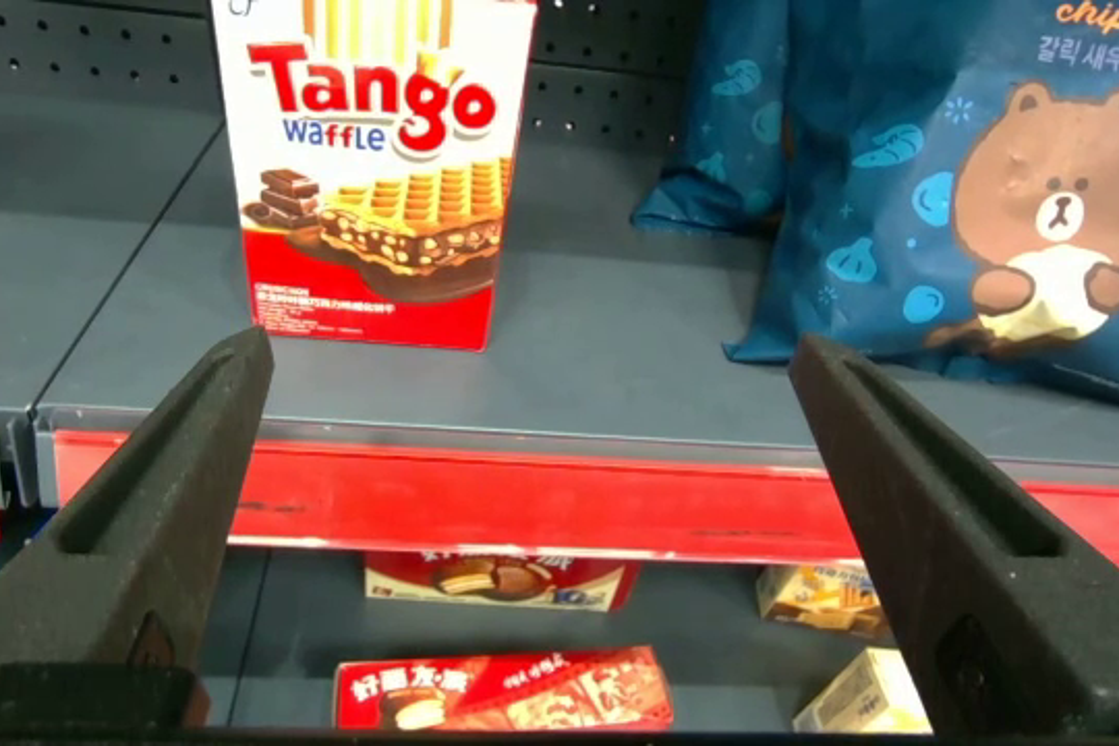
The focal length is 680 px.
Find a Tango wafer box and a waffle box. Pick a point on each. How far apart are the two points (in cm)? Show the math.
Tango wafer box: at (374, 85), depth ≈ 24.1 cm
Waffle box: at (411, 577), depth ≈ 68.5 cm
Difference in the image plane ≈ 30.9 cm
Depth difference = 68.5 - 24.1 = 44.4 cm
Total distance = sqrt(difference in the image plane^2 + depth difference^2) = sqrt(30.9^2 + 44.4^2) = 54.1 cm
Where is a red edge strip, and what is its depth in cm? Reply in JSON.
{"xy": [340, 496], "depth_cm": 27.3}
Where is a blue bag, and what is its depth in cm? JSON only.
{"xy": [968, 239], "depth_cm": 28.5}
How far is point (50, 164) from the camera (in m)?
0.403
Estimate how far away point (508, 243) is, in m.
0.394
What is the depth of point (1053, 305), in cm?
29.3
